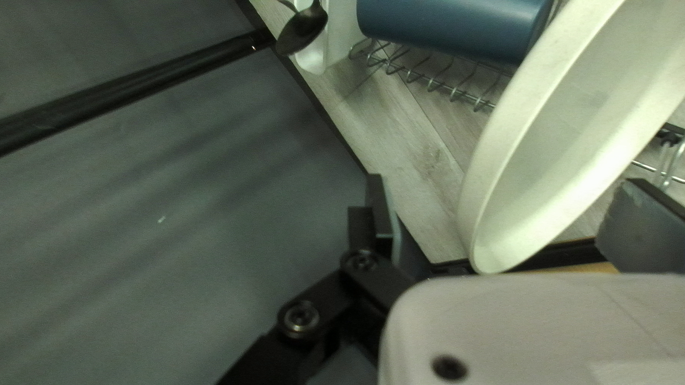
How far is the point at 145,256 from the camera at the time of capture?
0.468 metres

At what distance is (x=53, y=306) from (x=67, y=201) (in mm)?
119

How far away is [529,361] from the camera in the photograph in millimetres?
65

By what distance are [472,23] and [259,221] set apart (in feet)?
1.229

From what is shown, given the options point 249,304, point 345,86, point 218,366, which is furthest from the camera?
point 345,86

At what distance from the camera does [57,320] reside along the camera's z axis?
1.332 ft

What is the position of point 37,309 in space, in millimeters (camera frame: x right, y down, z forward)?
(-317, 123, 402)

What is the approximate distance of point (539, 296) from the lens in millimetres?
76

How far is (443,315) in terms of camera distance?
0.241ft

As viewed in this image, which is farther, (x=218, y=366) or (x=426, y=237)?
(x=426, y=237)

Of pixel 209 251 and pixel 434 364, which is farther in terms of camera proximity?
pixel 209 251

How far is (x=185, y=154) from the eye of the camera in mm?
543

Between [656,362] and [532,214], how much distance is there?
26.7 centimetres

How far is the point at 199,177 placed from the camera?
54.0cm

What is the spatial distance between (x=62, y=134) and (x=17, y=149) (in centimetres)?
4.8

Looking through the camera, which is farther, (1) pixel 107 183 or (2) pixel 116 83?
(2) pixel 116 83

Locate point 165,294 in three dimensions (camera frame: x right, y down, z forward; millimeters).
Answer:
(-209, 122, 461)

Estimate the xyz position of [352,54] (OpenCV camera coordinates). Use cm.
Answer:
(1.7, -18.1, 50.3)

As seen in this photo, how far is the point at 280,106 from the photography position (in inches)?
25.41

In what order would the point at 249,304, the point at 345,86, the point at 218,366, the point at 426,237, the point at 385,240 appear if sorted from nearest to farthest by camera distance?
the point at 385,240, the point at 218,366, the point at 249,304, the point at 345,86, the point at 426,237

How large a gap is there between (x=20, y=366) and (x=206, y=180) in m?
0.280

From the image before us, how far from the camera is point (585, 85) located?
34.8 centimetres

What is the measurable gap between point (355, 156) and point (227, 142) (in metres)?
0.207
